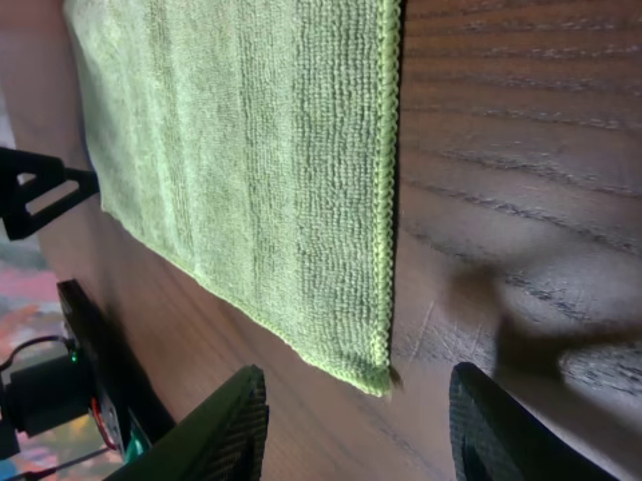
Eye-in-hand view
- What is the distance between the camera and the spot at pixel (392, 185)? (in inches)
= 4.2
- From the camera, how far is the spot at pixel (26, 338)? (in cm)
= 115.7
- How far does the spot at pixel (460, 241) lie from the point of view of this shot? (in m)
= 0.094
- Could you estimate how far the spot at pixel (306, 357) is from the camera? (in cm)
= 14.6
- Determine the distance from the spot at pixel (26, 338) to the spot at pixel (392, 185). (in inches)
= 52.3
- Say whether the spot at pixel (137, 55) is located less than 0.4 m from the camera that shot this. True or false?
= True.
